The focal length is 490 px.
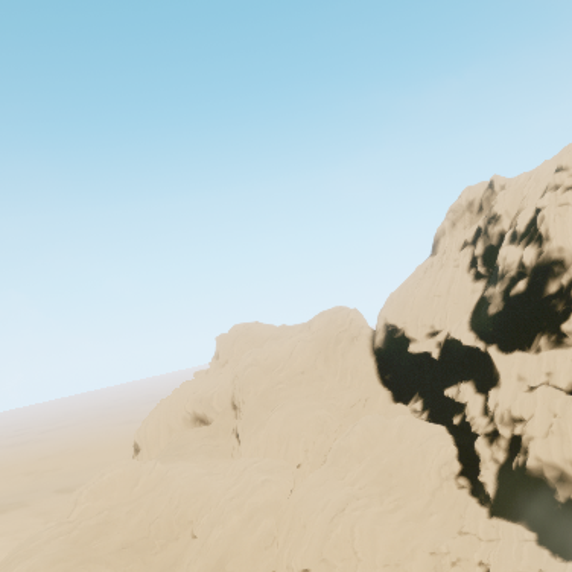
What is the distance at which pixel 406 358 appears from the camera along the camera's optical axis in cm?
6280

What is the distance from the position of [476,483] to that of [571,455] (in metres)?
12.0

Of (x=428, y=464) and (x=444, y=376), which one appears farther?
(x=444, y=376)

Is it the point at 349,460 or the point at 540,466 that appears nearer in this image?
the point at 540,466

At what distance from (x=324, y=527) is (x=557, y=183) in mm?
37387

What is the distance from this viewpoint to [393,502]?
4671cm

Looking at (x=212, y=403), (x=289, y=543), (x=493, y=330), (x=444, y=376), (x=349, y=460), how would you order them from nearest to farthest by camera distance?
(x=289, y=543) < (x=493, y=330) < (x=349, y=460) < (x=444, y=376) < (x=212, y=403)

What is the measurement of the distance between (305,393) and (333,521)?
21.2m

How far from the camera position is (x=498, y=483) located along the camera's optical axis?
43.1 m

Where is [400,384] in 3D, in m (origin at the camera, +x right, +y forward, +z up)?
(15.94, 65.76, -13.82)

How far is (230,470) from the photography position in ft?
175

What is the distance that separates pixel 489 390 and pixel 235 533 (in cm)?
2880

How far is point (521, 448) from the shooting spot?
1581 inches

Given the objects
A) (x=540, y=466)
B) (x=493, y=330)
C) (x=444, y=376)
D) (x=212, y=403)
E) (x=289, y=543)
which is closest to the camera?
(x=540, y=466)

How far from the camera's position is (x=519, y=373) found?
44228 millimetres

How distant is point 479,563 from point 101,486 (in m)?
38.4

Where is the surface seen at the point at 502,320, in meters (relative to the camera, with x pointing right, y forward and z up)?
(21.63, 47.25, -3.60)

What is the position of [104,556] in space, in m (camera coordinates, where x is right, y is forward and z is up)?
(-16.80, 44.73, -25.26)

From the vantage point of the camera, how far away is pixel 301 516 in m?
45.7

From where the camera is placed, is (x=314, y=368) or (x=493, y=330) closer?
(x=493, y=330)

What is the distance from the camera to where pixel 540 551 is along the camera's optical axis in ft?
133

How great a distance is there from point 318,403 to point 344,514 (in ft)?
61.3

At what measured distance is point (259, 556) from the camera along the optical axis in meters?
44.3
